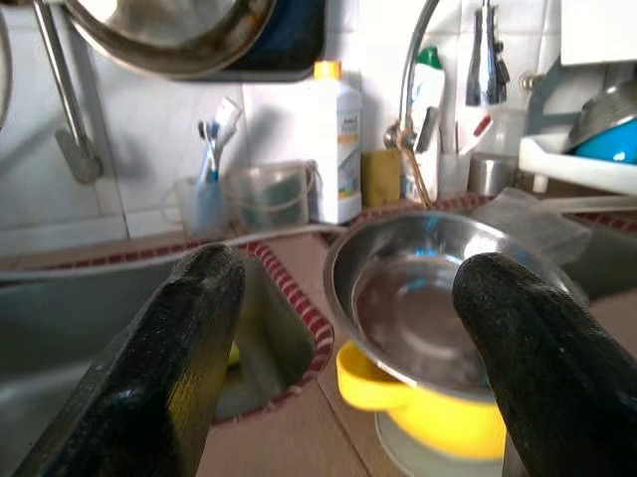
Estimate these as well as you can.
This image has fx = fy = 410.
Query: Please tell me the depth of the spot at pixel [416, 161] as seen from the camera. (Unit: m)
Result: about 0.676 metres
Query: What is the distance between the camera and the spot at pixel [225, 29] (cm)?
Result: about 48.0 centimetres
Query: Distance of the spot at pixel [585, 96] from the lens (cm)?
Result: about 77.9 centimetres
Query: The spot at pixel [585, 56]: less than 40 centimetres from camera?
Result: no
